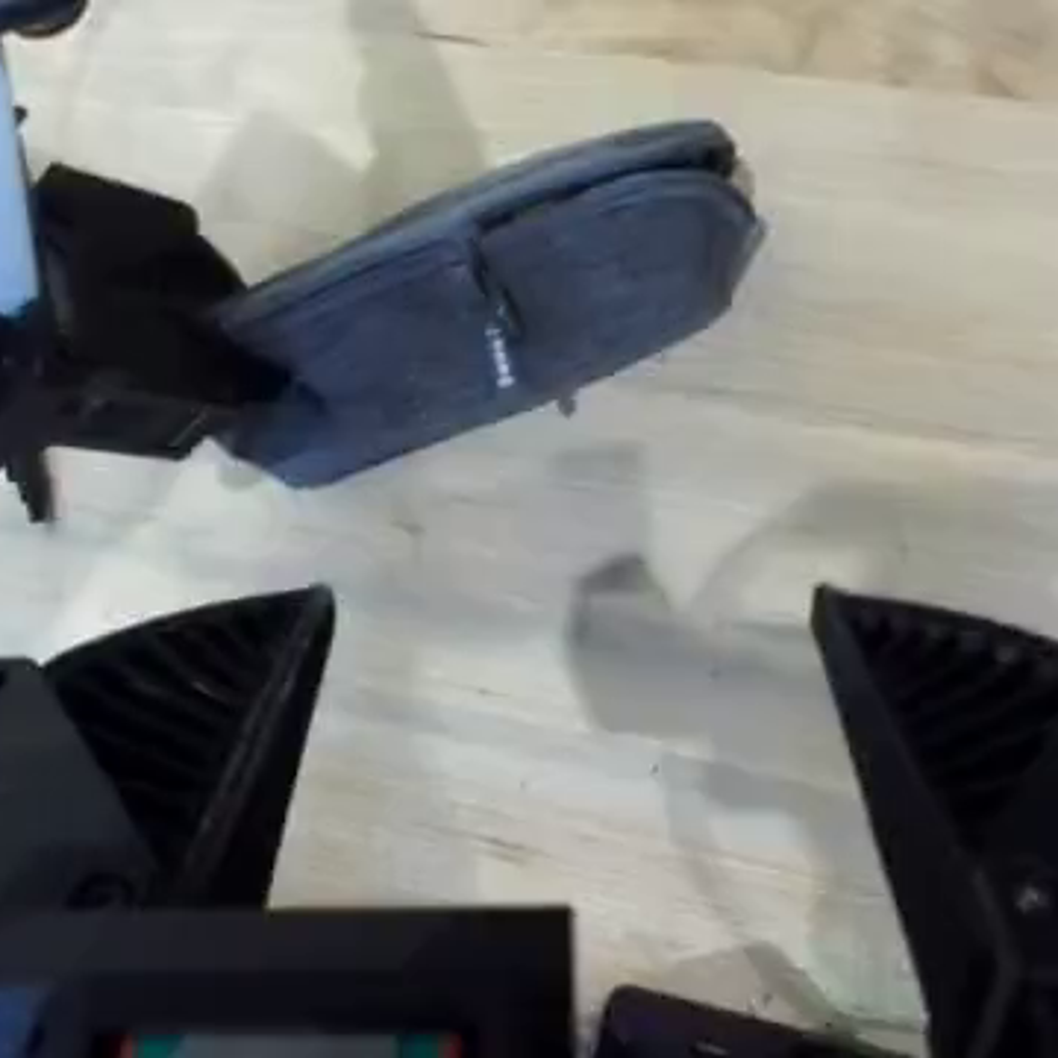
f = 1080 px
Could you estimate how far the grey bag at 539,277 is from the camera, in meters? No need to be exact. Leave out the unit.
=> 0.38
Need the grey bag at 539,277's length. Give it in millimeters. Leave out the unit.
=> 179
